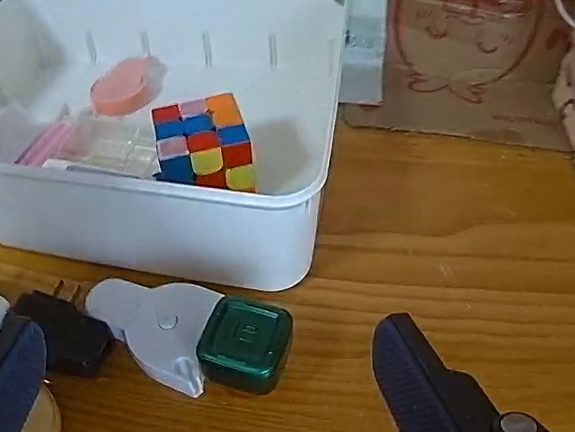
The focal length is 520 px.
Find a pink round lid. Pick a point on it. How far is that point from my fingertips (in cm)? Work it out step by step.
Where the fingertips would meet: pixel (216, 326), depth ≈ 12.9 cm
Pink round lid: pixel (122, 88), depth ≈ 42.2 cm
Ahead = object depth - fingertip depth = 42.2 - 12.9 = 29.3 cm
Right of the fingertips ≈ -7.6 cm
Down from the fingertips ≈ -11.5 cm
Straight-line distance = √(ahead² + right² + down²) = √(29.3² + (-7.6)² + (-11.5)²) = 32.4 cm
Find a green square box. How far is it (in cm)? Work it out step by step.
Pixel: (246, 345)
Opposite edges: (231, 387), (256, 302)
Size in pixels = √((256 - 231)² + (387 - 302)²) = 89 px
Actual size ≈ 4.1 cm
Depth = focal length × actual size / size in pixels = 520 × 4.1 / 89 = 24.0 cm
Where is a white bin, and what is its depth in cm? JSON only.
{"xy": [120, 221], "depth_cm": 26.7}
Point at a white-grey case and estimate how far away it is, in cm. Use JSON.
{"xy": [158, 330], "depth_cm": 25.5}
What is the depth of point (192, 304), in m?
0.26
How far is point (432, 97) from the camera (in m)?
0.39
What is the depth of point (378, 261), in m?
0.29
